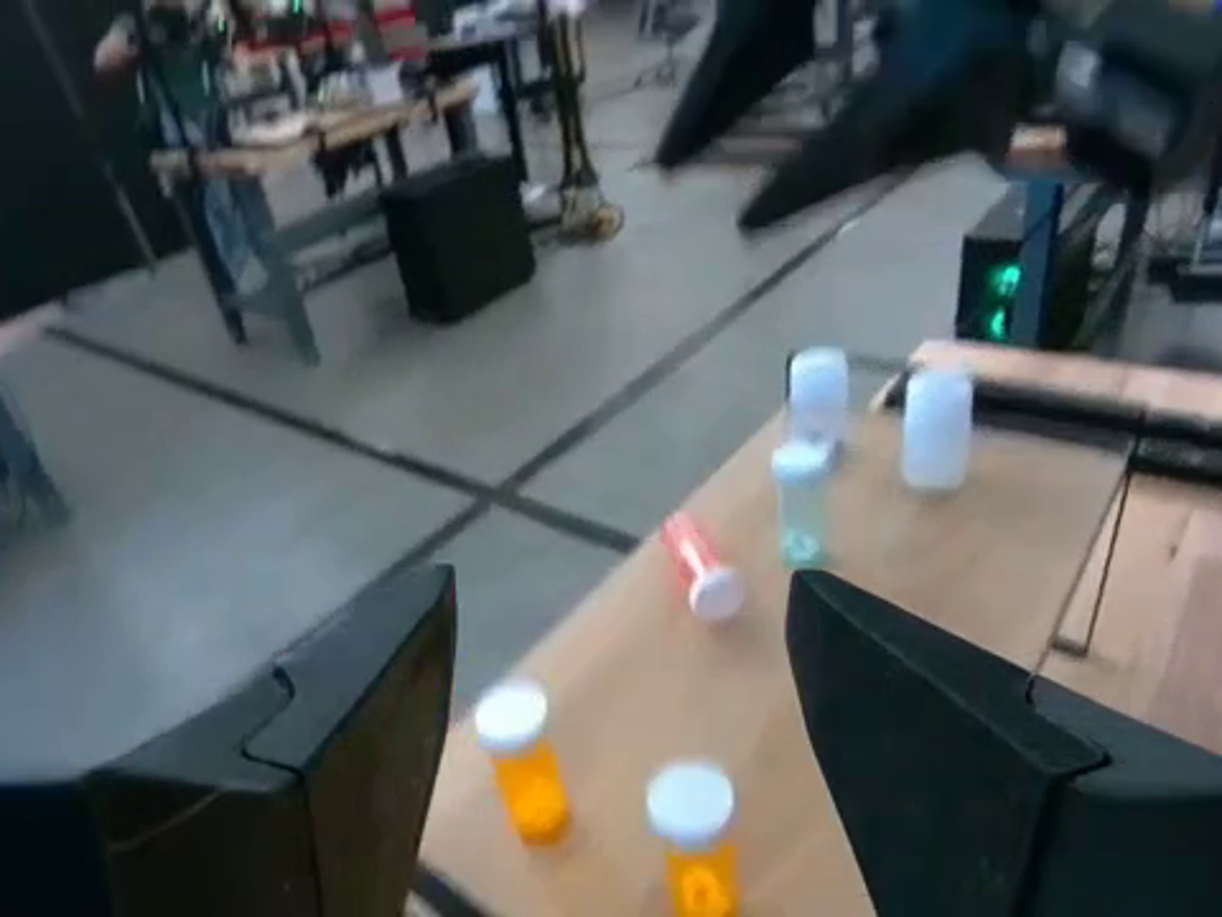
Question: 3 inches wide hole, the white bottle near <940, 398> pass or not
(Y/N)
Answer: Y

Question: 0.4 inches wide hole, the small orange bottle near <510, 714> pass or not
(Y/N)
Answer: N

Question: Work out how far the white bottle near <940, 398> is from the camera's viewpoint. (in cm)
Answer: 42.8 centimetres

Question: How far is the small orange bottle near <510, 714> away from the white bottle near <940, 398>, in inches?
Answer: 11.2 inches

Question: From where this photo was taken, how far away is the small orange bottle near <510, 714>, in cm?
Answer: 28.7 centimetres

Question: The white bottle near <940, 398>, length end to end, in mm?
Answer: 66 millimetres

